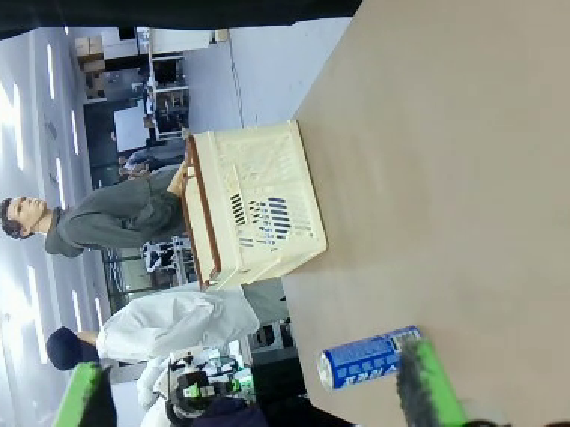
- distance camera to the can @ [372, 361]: 0.63 m
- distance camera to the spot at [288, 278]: 1.27 m
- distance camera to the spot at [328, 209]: 0.92 m
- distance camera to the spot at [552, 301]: 0.41 m
